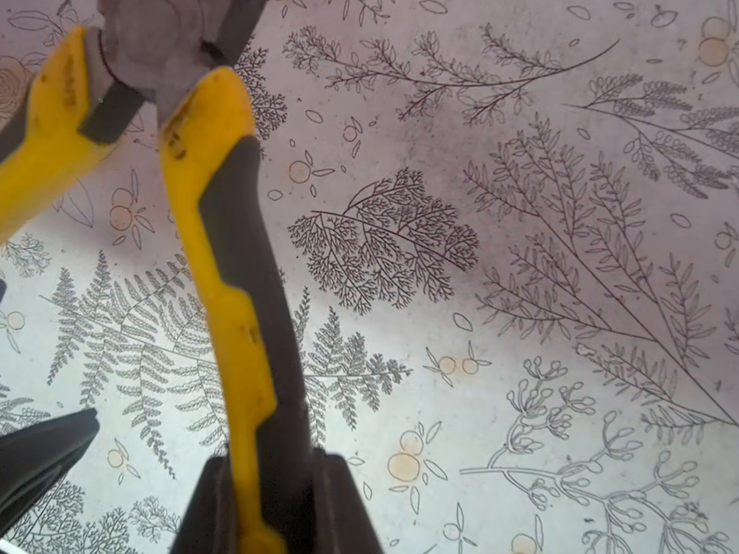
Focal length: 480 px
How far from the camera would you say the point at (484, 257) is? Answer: 207 millimeters
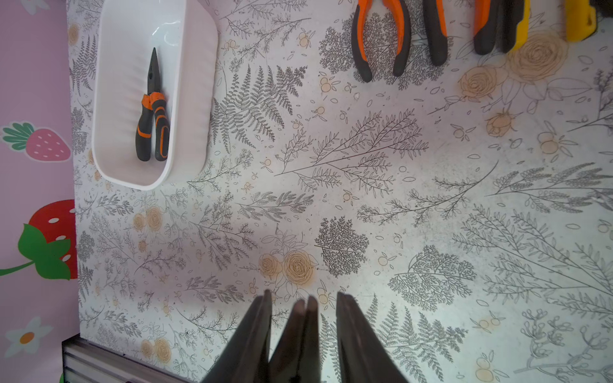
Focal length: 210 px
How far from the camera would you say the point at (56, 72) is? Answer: 481 millimeters
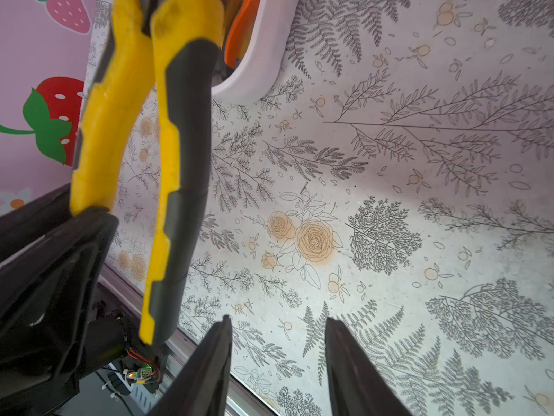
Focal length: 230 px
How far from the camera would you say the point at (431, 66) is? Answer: 186 millimeters
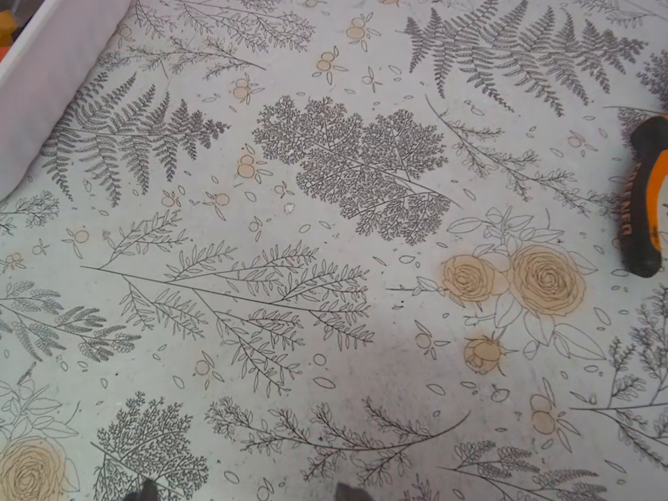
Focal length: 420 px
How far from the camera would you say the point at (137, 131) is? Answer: 267 millimeters
